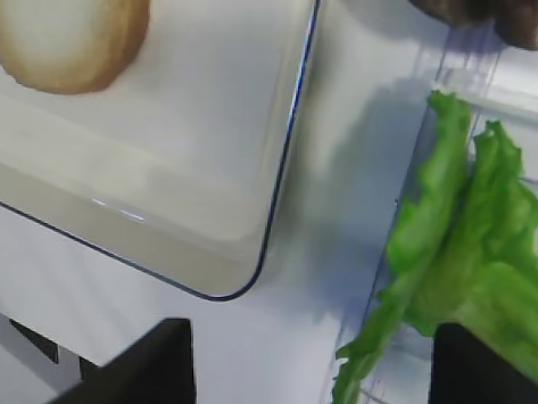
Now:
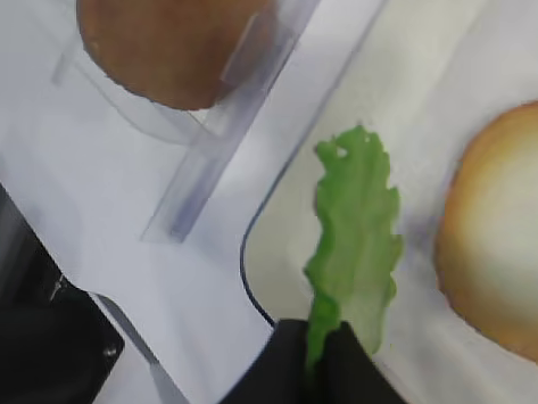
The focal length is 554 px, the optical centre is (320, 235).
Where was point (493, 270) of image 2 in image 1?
[21, 37]
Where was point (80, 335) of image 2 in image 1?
out of view
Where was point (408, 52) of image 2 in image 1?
out of view
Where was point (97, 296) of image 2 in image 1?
out of view
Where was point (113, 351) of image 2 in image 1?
out of view
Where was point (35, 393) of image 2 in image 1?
out of view
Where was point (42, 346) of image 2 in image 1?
out of view
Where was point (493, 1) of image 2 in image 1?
out of view
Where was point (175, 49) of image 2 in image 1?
out of view
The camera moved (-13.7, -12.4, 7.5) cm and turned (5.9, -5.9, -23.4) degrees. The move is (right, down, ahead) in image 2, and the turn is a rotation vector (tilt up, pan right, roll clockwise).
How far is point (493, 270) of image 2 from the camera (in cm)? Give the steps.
Same point in image 1: (21, 37)
Lens distortion: small
Corrected for the turn = (21, 37) rotated by (-5.9, 5.9, 23.4) degrees = (182, 22)
Parallax in x = 182 - 493 = -311 px
Pixels from centre = 182 - 320 = -138 px
Depth = (focal length · move right - pixels from centre · move ahead) / parallax = (554 · (-13.7) - (-138) · 7.5) / (-311) = (-7589.8 - (-1035)) / (-311) = -6554.8 / (-311) = 21.1 cm
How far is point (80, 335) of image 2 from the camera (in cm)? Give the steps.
Same point in image 1: out of view, so can't triangulate
Depth ≈ 39.7 cm
